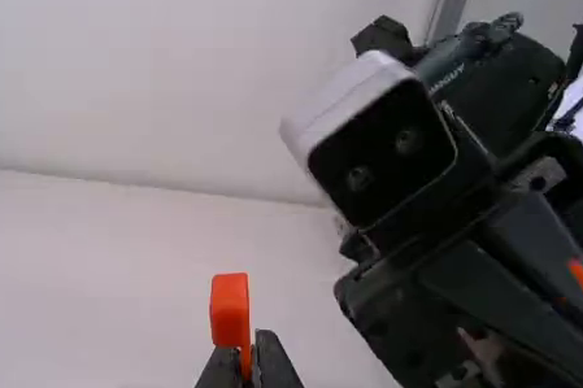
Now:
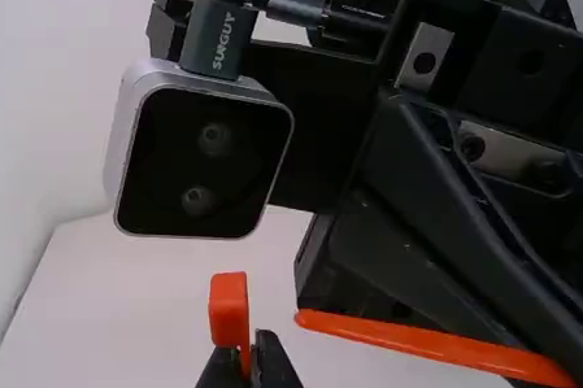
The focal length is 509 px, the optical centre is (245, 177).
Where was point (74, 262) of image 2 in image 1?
[5, 215]
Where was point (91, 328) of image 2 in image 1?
[7, 291]
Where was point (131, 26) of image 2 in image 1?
[147, 13]
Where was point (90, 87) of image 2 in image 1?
[84, 52]
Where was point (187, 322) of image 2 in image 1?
[105, 318]
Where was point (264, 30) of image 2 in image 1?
[265, 66]
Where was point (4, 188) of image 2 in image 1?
out of view
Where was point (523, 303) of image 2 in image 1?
on the gripper
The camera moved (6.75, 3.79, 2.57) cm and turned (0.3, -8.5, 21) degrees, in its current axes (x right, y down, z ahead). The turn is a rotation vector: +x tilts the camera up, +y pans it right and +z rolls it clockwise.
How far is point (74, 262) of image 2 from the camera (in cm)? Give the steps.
Same point in image 1: (5, 215)
Lens distortion: small
Corrected for the turn = (5, 215) rotated by (-0.3, 8.5, -21) degrees = (118, 282)
Parallax in x = 118 − 74 = 44 px
Pixels from centre = 118 − 245 = -127 px
Depth = (focal length × move right − pixels from centre × move ahead) ÷ parallax = (509 × 6.75 − (-127) × 2.57) ÷ 44 = (3435.75 − (-326.39)) ÷ 44 = 3762.14 ÷ 44 = 85.5 cm
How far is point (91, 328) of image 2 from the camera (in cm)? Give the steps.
Same point in image 1: (7, 291)
Lens distortion: small
Corrected for the turn = (7, 291) rotated by (-0.3, 8.5, -21) degrees = (145, 349)
Parallax in x = 145 − 91 = 54 px
Pixels from centre = 145 − 245 = -100 px
Depth = (focal length × move right − pixels from centre × move ahead) ÷ parallax = (509 × 6.75 − (-100) × 2.57) ÷ 54 = (3435.75 − (-257)) ÷ 54 = 3692.75 ÷ 54 = 68.4 cm
